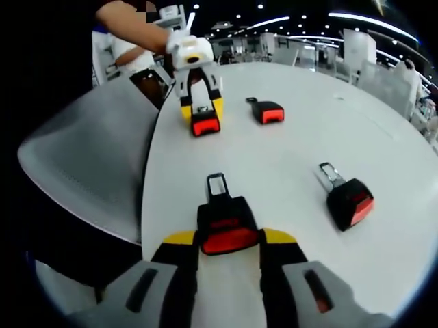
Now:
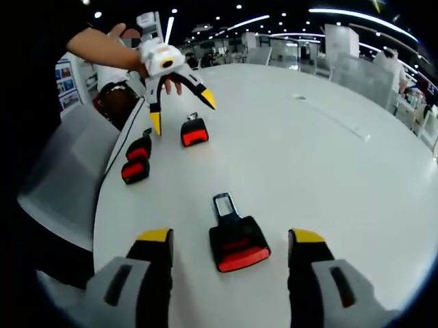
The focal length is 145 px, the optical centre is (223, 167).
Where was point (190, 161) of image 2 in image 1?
[273, 137]
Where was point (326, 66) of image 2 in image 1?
[345, 71]
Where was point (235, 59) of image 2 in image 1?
[254, 59]
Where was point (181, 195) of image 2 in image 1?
[278, 165]
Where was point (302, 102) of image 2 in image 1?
[341, 102]
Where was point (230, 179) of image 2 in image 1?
[318, 154]
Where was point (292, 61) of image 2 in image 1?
[310, 64]
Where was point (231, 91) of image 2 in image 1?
[276, 85]
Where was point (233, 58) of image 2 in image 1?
[252, 57]
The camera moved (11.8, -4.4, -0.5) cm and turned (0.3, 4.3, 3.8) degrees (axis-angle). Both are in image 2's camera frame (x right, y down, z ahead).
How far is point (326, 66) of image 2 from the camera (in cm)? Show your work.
In image 1: (345, 71)
Lens distortion: too large to triangulate
Estimated depth ≈ 168.7 cm
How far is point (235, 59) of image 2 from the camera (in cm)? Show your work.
In image 1: (254, 59)
Lens distortion: too large to triangulate
Estimated depth ≈ 456.0 cm
